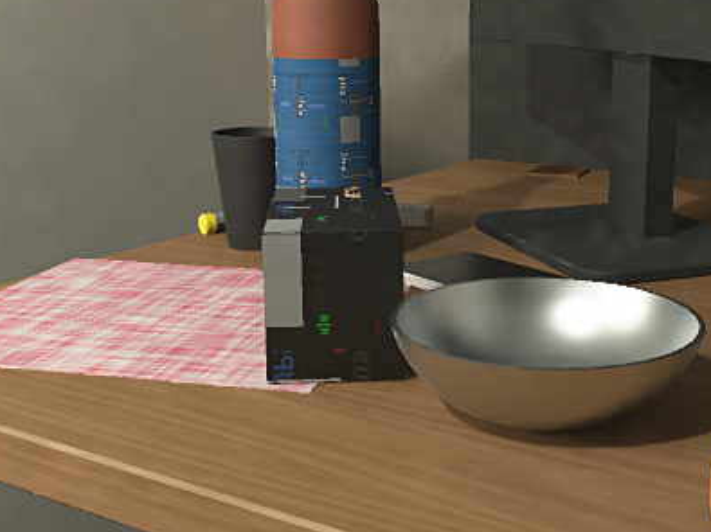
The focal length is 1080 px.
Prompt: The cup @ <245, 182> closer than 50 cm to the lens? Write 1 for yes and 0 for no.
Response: 0

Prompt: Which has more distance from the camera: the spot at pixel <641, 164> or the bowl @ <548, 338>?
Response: the spot at pixel <641, 164>

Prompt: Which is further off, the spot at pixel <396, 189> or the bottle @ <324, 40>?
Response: the spot at pixel <396, 189>

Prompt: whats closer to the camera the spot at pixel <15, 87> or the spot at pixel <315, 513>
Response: the spot at pixel <315, 513>

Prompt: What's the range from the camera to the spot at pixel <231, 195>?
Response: 83.2 cm

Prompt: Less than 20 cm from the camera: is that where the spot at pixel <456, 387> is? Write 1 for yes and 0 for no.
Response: 0

